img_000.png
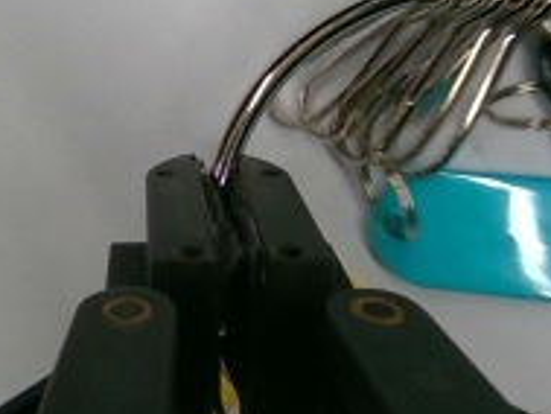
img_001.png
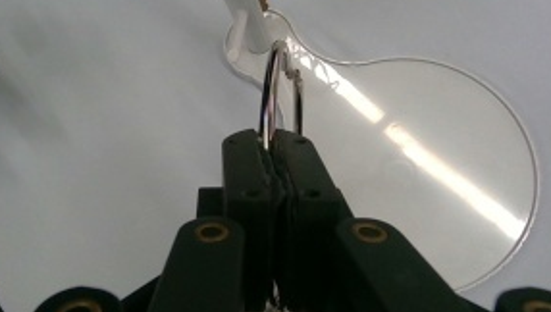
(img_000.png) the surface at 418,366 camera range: 65 millimetres
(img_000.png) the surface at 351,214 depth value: 127 millimetres
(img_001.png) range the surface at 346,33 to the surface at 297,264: 283 millimetres
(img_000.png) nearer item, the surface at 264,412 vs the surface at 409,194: the surface at 264,412
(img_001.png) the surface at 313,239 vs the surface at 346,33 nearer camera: the surface at 313,239
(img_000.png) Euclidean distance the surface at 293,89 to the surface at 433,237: 38 millimetres
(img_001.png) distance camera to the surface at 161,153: 345 millimetres
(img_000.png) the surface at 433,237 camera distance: 124 millimetres
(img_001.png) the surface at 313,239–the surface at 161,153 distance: 284 millimetres
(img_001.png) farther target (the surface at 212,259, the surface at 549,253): the surface at 549,253
